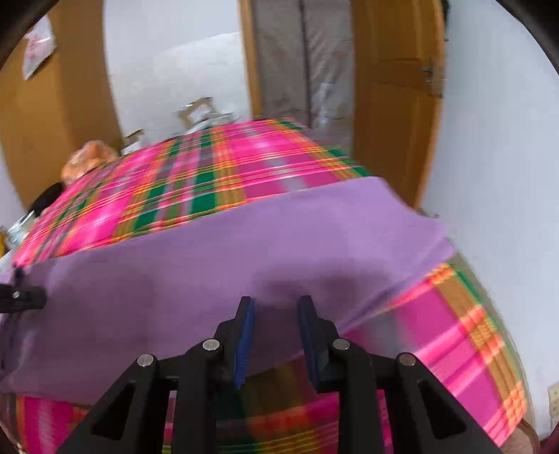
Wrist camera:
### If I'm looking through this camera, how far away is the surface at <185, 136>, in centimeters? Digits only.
56

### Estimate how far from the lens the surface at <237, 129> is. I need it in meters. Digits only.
0.53

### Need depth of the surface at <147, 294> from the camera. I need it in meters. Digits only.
0.14

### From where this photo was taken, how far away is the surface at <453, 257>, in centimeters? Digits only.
15

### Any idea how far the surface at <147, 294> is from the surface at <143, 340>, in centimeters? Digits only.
4

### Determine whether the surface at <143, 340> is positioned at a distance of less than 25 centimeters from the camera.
Yes

